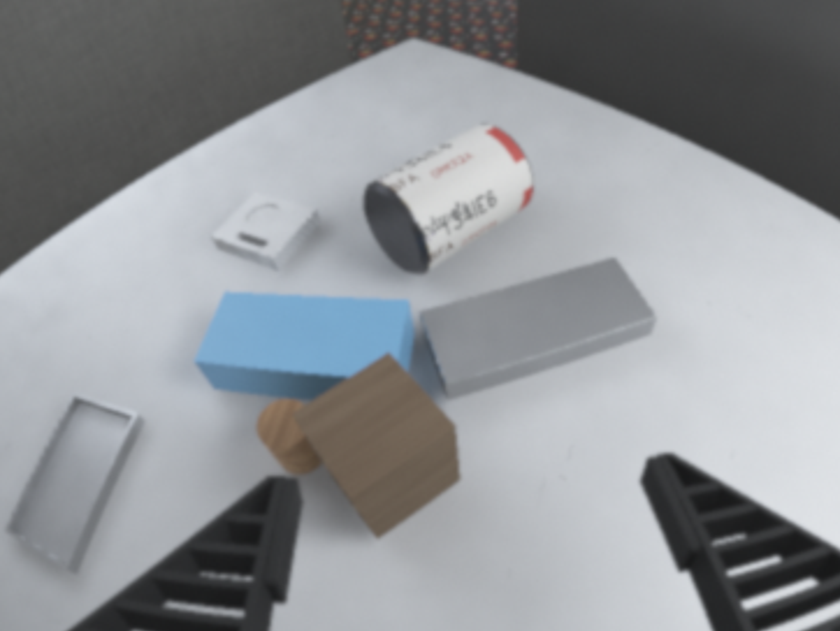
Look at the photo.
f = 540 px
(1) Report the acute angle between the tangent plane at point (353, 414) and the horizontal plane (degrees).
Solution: 0 degrees.
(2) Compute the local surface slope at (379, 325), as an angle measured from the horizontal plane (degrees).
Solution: 0 degrees.
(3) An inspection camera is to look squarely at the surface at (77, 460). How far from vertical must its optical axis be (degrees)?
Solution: 0 degrees.
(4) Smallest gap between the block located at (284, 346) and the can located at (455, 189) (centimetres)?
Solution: 3 centimeters.
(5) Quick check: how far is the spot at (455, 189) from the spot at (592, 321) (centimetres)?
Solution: 12 centimeters.
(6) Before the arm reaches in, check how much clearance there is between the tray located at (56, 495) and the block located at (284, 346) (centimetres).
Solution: 5 centimeters.
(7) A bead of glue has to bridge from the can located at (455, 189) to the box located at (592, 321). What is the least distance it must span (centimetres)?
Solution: 3 centimeters.
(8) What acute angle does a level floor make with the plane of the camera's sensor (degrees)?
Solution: 39 degrees.
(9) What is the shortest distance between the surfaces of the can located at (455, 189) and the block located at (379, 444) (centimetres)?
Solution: 10 centimeters.
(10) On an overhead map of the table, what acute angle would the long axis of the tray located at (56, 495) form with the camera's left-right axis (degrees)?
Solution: 77 degrees.
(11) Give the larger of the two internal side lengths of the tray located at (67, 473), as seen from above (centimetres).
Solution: 11 centimeters.
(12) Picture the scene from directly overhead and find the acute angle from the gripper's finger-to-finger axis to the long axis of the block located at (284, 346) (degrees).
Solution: 9 degrees.
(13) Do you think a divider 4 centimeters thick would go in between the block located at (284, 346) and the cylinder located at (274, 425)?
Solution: Nope.
